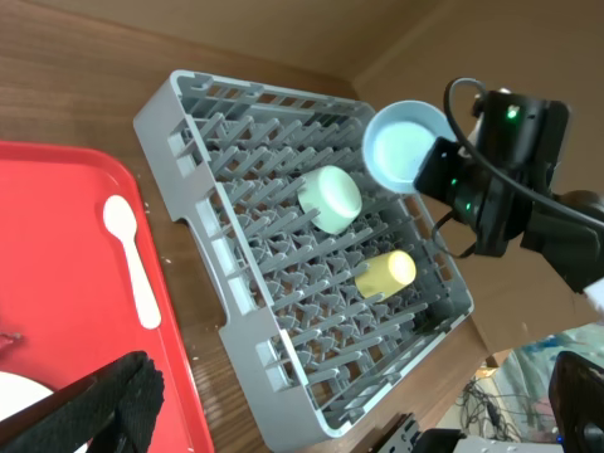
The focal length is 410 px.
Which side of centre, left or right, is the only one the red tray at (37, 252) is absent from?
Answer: right
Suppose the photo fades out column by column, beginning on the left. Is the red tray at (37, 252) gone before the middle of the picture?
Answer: yes
